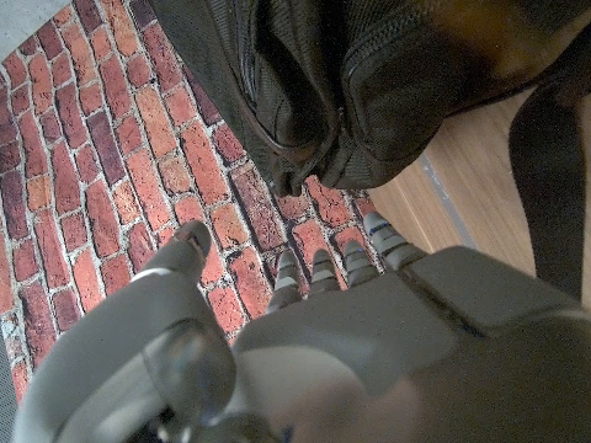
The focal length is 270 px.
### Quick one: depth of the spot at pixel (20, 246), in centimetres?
61.6 centimeters or so.

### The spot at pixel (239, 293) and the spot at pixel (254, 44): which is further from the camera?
The spot at pixel (239, 293) is more distant.

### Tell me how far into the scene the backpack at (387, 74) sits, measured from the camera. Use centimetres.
Its depth is about 11.7 centimeters.

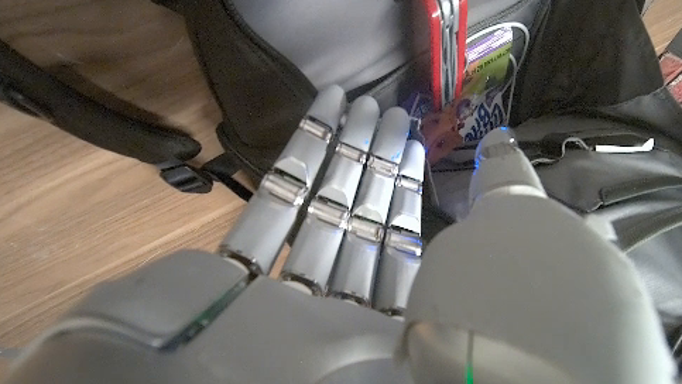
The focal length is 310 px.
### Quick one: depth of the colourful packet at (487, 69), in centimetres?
32.0 centimeters or so.

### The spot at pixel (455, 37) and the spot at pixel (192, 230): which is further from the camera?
The spot at pixel (192, 230) is more distant.

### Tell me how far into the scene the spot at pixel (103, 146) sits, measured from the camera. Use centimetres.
Its depth is about 25.6 centimeters.

